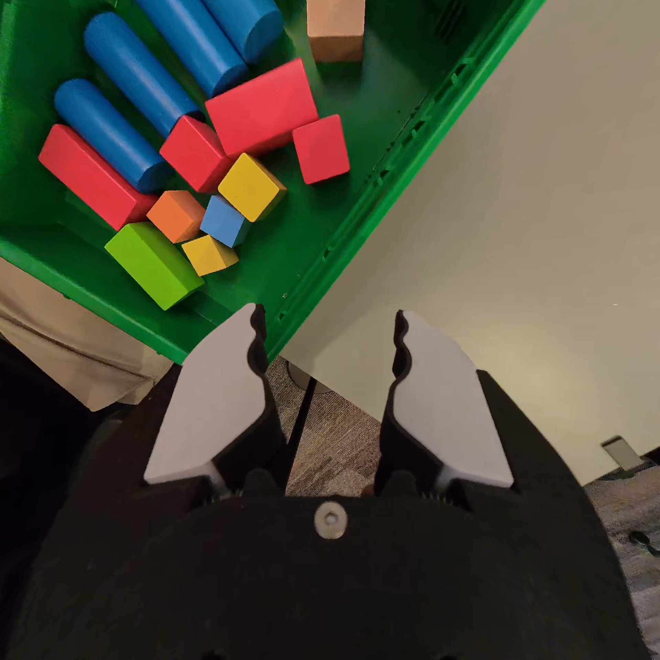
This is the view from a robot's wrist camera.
### How far apart are the spot at pixel (557, 74) and the spot at pixel (447, 184) in real space, point to point? Round it. Tell me briefly.
Around 8 cm.

### How far apart are the spot at pixel (300, 479) and the spot at pixel (562, 226) in real space, point to point? Round it. Tell me briefly.
Around 148 cm.

### How far apart are the spot at pixel (180, 325) and the spot at pixel (365, 234) in real space, point to point? Round it. Tell me briefly.
Around 18 cm.

### please estimate depth for the spot at pixel (300, 479)
Round it. Tell me briefly.
Estimated at 139 cm.

### The spot at pixel (180, 325) or the spot at pixel (447, 184): which one is nearer the camera? Tell me briefly.
That's the spot at pixel (447, 184).

### depth of the spot at pixel (44, 132)
Round it. Tell me briefly.
I'd estimate 18 cm.

